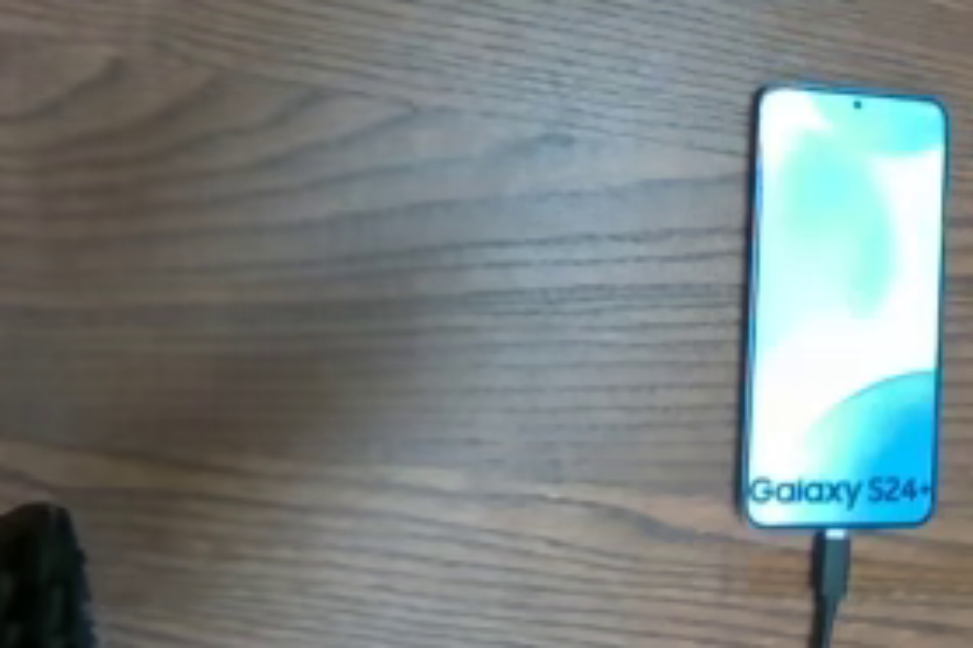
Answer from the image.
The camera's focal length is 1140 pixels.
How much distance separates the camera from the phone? 0.415 m
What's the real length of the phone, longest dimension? 0.156 m
